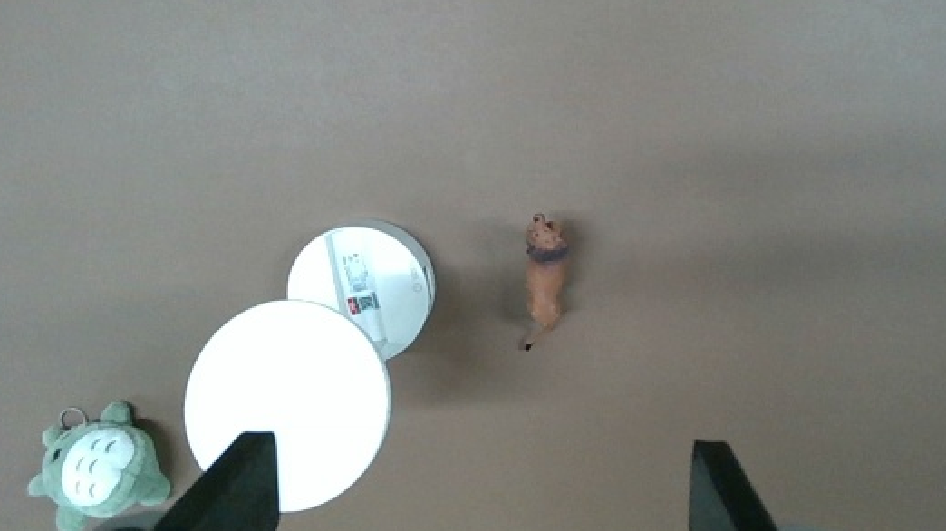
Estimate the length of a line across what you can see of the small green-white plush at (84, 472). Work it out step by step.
Real size ≈ 12.1 cm
Endpoints: (30, 494), (152, 446)
Size in the image = √((152 - 30)² + (494 - 446)²) = 131 px
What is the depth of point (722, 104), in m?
0.583
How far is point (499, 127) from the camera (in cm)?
58.9
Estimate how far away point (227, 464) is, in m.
0.133
